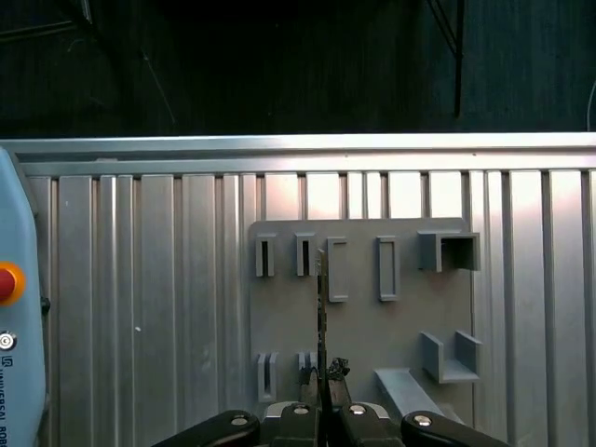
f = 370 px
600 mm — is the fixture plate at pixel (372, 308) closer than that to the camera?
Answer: Yes.
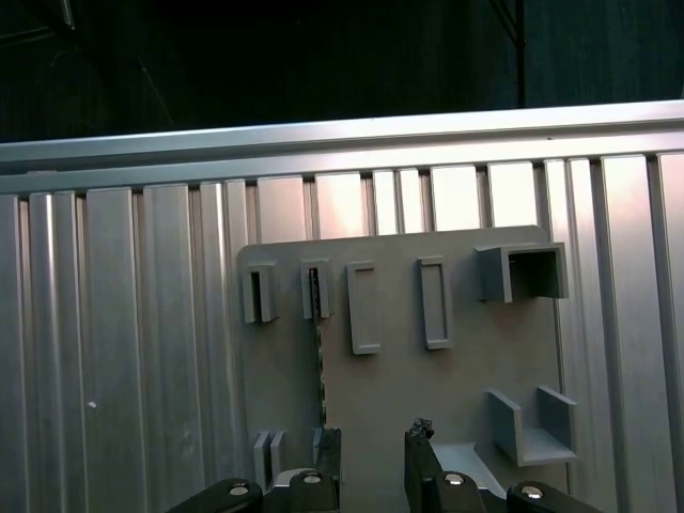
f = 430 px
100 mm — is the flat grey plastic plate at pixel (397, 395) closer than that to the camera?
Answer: No.
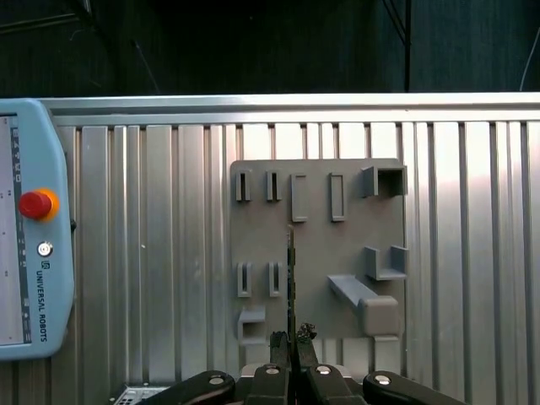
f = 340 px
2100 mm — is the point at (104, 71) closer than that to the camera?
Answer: Yes.
